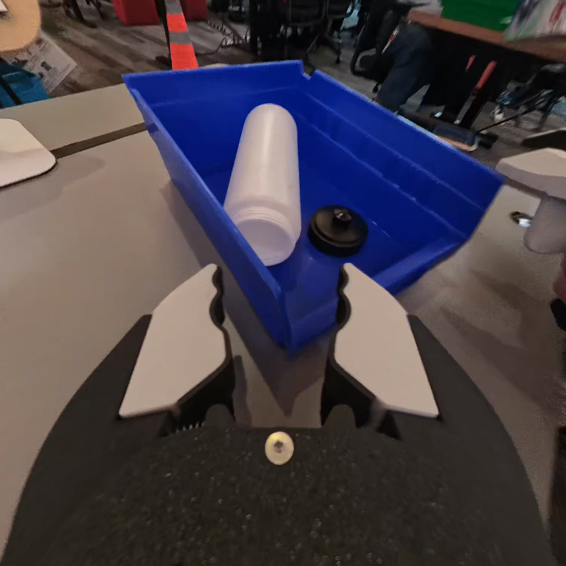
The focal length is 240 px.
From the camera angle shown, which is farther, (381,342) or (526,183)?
(526,183)

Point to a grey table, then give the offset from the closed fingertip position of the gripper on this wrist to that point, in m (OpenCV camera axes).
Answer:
(76, 251), offset (-0.200, -0.021, 0.088)

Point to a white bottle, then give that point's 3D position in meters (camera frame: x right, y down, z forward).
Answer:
(266, 187), at (-0.014, -0.081, 0.200)

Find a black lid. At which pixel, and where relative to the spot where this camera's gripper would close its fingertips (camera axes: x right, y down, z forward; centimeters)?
(337, 231), offset (6.0, -4.5, 10.9)

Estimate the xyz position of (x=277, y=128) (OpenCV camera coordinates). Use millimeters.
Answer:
(-6, -165, 255)

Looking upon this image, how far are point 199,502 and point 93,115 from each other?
0.53 metres

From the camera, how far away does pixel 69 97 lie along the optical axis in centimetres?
40.0

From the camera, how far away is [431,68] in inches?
53.27

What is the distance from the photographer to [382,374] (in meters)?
0.07

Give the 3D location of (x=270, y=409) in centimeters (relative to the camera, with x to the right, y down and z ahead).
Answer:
(-0.9, 9.1, 17.1)

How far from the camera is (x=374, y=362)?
0.234ft

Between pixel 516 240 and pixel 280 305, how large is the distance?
355 mm

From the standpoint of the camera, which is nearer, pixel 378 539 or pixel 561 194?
pixel 378 539

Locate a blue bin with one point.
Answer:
(398, 171)

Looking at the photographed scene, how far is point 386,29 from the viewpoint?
1.38m

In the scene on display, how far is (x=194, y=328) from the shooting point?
0.08 m

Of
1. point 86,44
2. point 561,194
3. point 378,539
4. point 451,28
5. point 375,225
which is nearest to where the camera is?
point 378,539

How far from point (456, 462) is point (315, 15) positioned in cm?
330.1

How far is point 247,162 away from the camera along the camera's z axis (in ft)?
0.73

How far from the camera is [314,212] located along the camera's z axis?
0.27 meters

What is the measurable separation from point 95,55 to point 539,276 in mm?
3603
